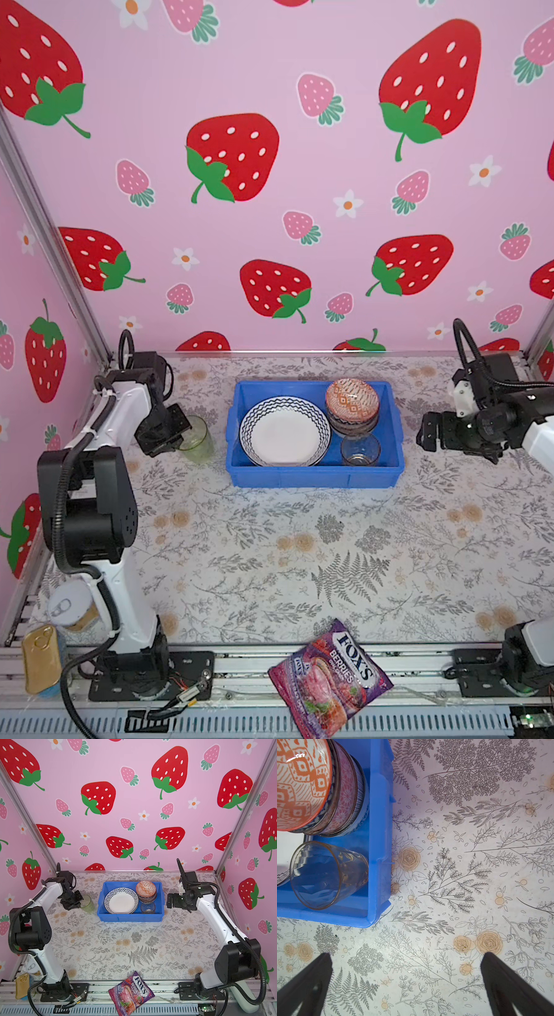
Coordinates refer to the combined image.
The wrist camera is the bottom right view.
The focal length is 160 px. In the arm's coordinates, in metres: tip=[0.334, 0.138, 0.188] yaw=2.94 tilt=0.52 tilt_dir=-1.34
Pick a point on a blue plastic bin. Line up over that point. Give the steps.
Blue plastic bin: at (377, 834)
Going straight down, the gripper lands at: (428, 905)
Error right in the image ≈ -0.050 m
Error up in the image ≈ 0.092 m
Image right, in the arm's axes = (cos(yaw), sin(yaw)) = (cos(2.94), sin(2.94)) = (-0.980, 0.200)
Image up, in the arm's axes = (-sin(yaw), cos(yaw)) = (-0.200, -0.980)
Move = error right · image right + error up · image up = -0.050 · (-0.980, 0.200) + 0.092 · (-0.200, -0.980) = (0.031, -0.100) m
New position = tip + move = (0.334, 0.138) + (0.031, -0.100) = (0.365, 0.038) m
Distance to move = √(0.031² + (-0.100)²) = 0.105 m
Lined up to begin with (within 0.02 m)? 0.105 ≥ 0.02, so no
